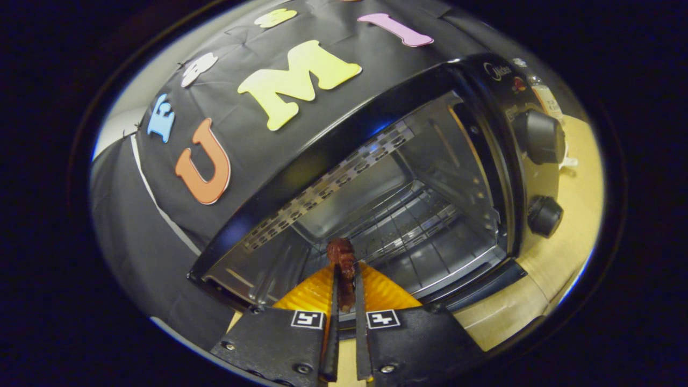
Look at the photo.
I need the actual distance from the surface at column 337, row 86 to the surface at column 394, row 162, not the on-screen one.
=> They're about 33.9 cm apart.
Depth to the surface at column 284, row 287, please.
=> Roughly 18.1 cm.
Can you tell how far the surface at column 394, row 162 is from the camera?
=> Maybe 27.9 cm.
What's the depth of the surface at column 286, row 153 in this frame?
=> About 46.0 cm.
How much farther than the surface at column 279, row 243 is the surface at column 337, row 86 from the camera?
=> by 15.8 cm
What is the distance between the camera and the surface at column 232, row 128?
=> That's 43.5 cm.
